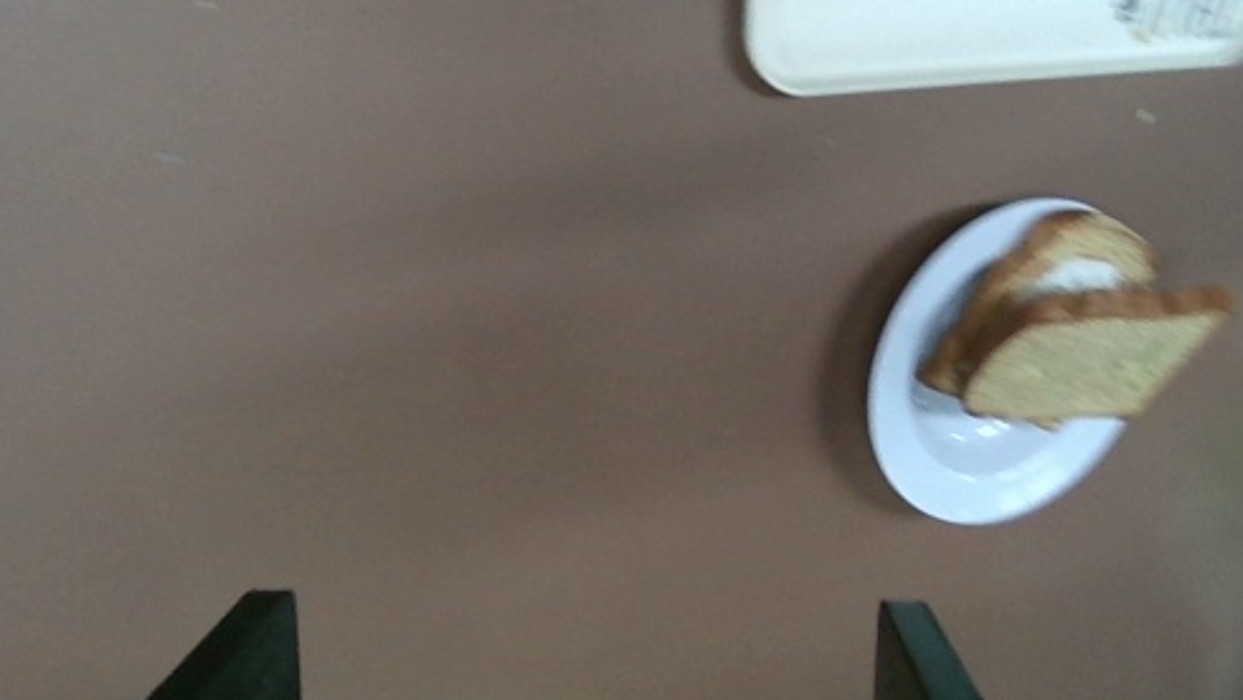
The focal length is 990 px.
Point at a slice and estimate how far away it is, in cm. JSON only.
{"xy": [1069, 353], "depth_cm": 57.8}
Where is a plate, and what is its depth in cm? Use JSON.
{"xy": [967, 467], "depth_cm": 64.6}
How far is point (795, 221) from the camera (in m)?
0.570
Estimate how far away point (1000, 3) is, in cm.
57.4
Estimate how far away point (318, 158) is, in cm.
46.3
